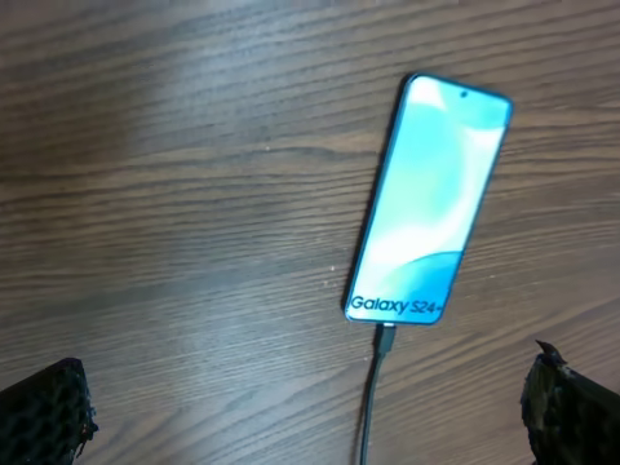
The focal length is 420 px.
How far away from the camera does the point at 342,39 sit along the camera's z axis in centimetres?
22.5

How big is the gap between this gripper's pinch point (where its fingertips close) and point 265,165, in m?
0.16

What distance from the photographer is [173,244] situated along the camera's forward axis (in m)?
0.23

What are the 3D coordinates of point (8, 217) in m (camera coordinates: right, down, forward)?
(-0.150, -0.007, 0.202)

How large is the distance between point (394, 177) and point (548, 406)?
18.6cm

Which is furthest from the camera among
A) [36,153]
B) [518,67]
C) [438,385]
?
[438,385]

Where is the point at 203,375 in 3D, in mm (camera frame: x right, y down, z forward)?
(-69, 92, 267)

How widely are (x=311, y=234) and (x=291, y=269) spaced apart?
0.03m

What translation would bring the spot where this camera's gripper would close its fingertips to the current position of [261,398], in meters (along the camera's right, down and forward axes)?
(-0.029, 0.080, 0.193)

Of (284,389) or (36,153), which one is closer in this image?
(36,153)

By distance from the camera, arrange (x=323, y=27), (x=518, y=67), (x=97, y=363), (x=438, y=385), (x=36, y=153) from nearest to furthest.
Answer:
1. (x=36, y=153)
2. (x=323, y=27)
3. (x=97, y=363)
4. (x=518, y=67)
5. (x=438, y=385)

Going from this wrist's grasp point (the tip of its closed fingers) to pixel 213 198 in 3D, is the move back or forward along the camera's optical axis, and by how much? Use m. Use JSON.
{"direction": "forward", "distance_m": 0.136}

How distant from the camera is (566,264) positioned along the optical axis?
1.103 feet

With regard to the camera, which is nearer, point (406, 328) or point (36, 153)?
point (36, 153)

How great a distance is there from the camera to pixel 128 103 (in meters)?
0.20

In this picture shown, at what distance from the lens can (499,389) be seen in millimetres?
362

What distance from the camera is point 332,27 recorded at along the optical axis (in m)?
0.22

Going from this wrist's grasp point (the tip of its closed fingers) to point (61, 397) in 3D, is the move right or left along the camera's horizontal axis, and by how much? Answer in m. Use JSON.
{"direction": "left", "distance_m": 0.038}

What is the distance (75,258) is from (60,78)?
0.09 metres

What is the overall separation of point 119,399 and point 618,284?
400 millimetres

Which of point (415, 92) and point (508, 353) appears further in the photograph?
point (508, 353)

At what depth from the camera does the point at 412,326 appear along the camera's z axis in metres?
0.31

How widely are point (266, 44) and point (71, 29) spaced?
0.09 m

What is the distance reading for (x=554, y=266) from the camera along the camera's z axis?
13.12 inches

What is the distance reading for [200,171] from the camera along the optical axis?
22.4cm

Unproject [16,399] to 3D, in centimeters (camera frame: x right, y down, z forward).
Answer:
(-4.7, 2.7, 6.4)

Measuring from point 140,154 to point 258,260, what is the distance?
0.09m
